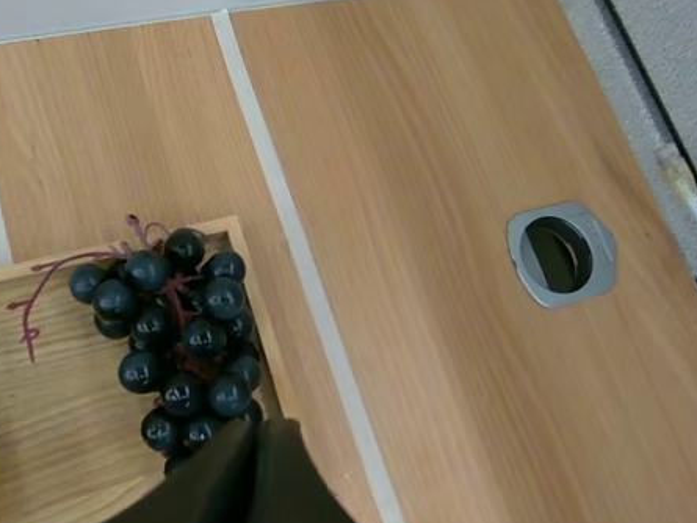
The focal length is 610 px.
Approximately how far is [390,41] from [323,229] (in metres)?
0.16

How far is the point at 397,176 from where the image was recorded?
0.41m

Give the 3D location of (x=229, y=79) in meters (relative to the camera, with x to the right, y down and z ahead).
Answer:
(-0.079, -0.120, 0.400)

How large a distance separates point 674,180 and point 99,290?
347 mm

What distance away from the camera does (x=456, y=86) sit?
1.448 feet

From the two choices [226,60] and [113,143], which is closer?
[113,143]

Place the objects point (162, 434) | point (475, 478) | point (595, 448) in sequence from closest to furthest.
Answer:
point (162, 434), point (475, 478), point (595, 448)

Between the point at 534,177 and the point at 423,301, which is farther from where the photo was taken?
the point at 534,177

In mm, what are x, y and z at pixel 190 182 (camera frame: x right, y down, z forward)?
(-97, -49, 372)

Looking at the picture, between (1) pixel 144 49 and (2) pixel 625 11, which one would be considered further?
(2) pixel 625 11

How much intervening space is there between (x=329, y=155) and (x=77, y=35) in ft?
0.58

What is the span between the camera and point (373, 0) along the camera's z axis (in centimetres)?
44.8

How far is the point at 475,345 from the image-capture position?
0.38 meters

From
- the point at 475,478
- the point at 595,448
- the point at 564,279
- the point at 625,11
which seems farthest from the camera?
the point at 625,11

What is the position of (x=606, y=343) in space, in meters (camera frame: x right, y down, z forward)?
(0.172, 0.055, 0.407)

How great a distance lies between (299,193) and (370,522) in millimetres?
200

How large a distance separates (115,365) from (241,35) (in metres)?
0.23

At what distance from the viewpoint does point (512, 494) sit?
35.9 cm

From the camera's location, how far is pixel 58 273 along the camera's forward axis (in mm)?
321

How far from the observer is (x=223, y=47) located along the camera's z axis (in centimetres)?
40.6

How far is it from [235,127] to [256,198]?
1.98 inches

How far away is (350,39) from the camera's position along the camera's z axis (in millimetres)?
432

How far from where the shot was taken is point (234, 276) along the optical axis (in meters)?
0.31
